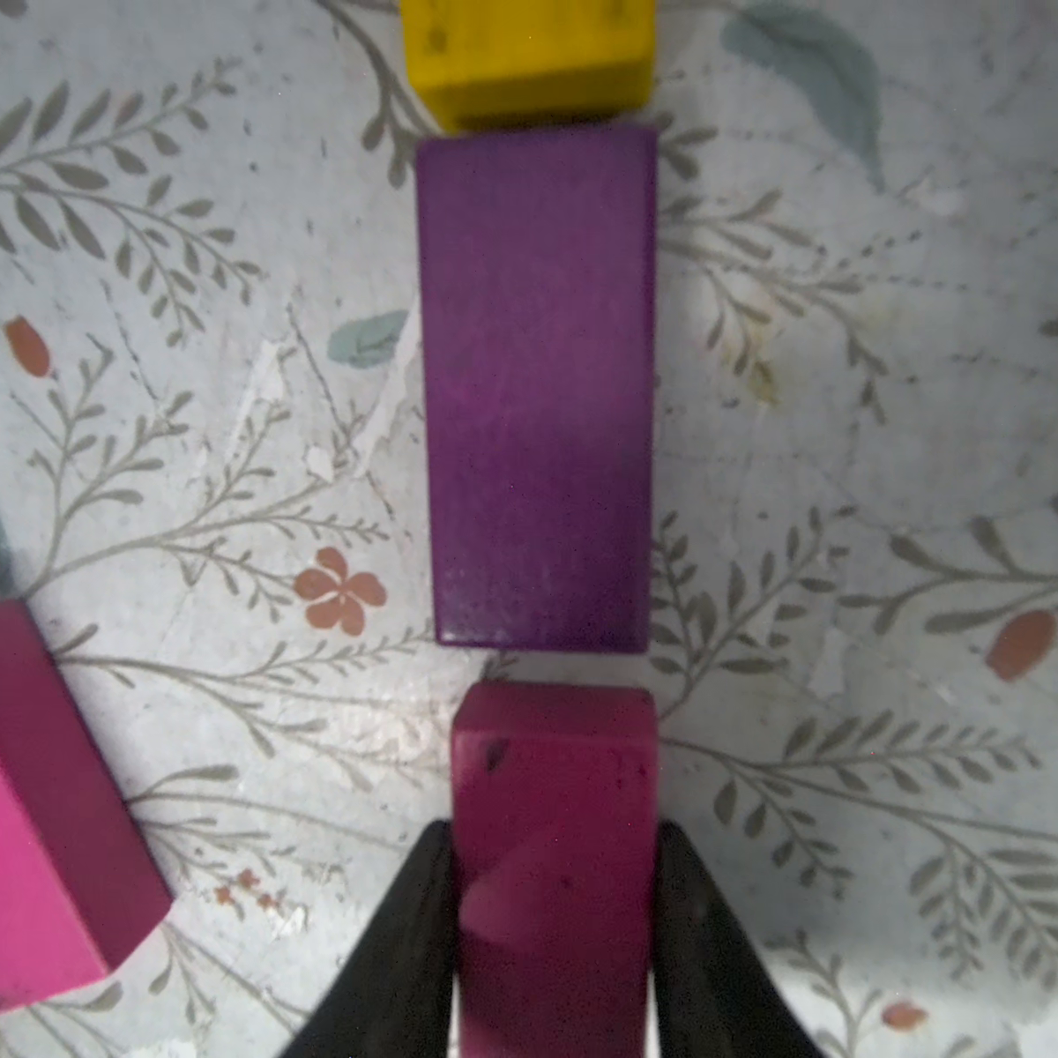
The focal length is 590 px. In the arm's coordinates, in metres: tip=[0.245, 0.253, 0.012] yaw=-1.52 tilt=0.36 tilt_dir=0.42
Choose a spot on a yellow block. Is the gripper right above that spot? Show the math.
Yellow block: at (532, 55)
Going straight down, the gripper lands at: (563, 857)
Offset right in the picture ≈ -0.002 m
Offset up in the picture ≈ 0.101 m
Picture right, in the arm's axes = (cos(yaw), sin(yaw)) = (cos(-1.52), sin(-1.52)) = (0.051, -0.999)
Picture up, in the arm's axes = (-sin(yaw), cos(yaw)) = (0.999, 0.051)
Move = offset right × picture right + offset up × picture up = -0.002 × (0.051, -0.999) + 0.101 × (0.999, 0.051) = (0.101, 0.007) m
Target = tip + move = (0.245, 0.253) + (0.101, 0.007) = (0.346, 0.260) m
Length of the move = √(0.101² + 0.007²) = 0.101 m
Lined up (within 0.02 m)? 0.101 ≥ 0.02, so no
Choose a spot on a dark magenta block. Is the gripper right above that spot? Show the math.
Dark magenta block: at (555, 779)
Going straight down, the gripper lands at: (563, 857)
Offset right in the picture ≈ 0.000 m
Offset up in the picture ≈ 0.019 m
Picture right, in the arm's axes = (cos(yaw), sin(yaw)) = (cos(-1.52), sin(-1.52)) = (0.051, -0.999)
Picture up, in the arm's axes = (-sin(yaw), cos(yaw)) = (0.999, 0.051)
Move = offset right × picture right + offset up × picture up = 0.000 × (0.051, -0.999) + 0.019 × (0.999, 0.051) = (0.019, 0.001) m
Target = tip + move = (0.245, 0.253) + (0.019, 0.001) = (0.264, 0.254) m
Length of the move = √(0.019² + 0.001²) = 0.019 m
Lined up (within 0.02 m)? 0.019 < 0.02, so yes
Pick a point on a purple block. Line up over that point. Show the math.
Purple block: at (535, 386)
Going straight down, the gripper lands at: (563, 857)
Offset right in the picture ≈ -0.002 m
Offset up in the picture ≈ 0.067 m
Picture right, in the arm's axes = (cos(yaw), sin(yaw)) = (cos(-1.52), sin(-1.52)) = (0.051, -0.999)
Picture up, in the arm's axes = (-sin(yaw), cos(yaw)) = (0.999, 0.051)
Move = offset right × picture right + offset up × picture up = -0.002 × (0.051, -0.999) + 0.067 × (0.999, 0.051) = (0.067, 0.005) m
Target = tip + move = (0.245, 0.253) + (0.067, 0.005) = (0.312, 0.258) m
Length of the move = √(0.067² + 0.005²) = 0.067 m
Lined up before moving (within 0.02 m)? 0.067 ≥ 0.02, so no
